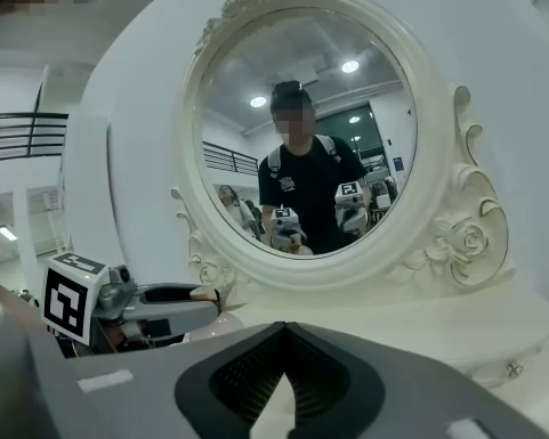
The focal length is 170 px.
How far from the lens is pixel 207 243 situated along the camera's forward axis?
37.1 centimetres

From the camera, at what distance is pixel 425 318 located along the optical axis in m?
0.167

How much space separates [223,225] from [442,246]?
394 mm

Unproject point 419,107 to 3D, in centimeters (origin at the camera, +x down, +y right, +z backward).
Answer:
(-17.7, 21.0, -18.9)

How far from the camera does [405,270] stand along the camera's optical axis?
213mm

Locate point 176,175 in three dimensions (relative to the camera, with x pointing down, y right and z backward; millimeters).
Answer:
(-109, -234, -390)

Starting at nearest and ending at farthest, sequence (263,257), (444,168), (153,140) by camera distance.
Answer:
(444,168), (263,257), (153,140)

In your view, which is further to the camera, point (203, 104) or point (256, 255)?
point (203, 104)

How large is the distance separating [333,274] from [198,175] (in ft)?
1.165

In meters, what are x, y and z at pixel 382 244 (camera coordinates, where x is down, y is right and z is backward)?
(0.034, 0.158, -0.222)

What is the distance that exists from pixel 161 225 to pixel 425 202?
2.193 feet

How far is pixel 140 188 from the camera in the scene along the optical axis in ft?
1.890

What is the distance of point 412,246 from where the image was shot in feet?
0.672

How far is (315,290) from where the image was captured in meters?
0.272

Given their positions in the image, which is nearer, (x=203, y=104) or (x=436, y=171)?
(x=436, y=171)

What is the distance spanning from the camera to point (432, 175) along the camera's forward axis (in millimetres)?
184

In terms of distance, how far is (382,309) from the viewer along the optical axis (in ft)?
0.726

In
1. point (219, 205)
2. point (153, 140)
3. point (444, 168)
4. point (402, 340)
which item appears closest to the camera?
point (402, 340)

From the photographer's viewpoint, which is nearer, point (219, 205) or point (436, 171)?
point (436, 171)

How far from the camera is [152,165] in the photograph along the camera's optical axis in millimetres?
520

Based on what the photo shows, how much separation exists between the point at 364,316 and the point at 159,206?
626 mm

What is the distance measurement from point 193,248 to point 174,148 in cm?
24.8

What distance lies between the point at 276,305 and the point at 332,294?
115 mm
